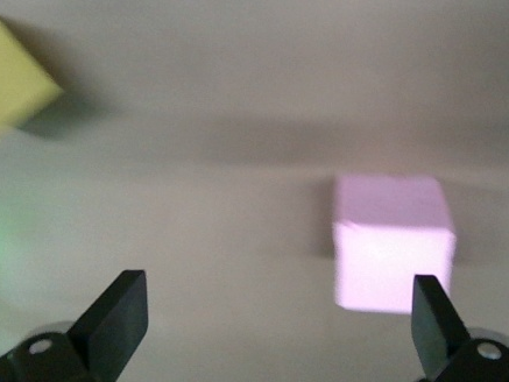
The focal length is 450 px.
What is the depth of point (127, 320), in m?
0.135
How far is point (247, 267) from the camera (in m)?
0.356
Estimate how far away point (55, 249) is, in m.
0.373
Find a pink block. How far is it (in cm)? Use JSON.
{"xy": [394, 232], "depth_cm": 24.5}
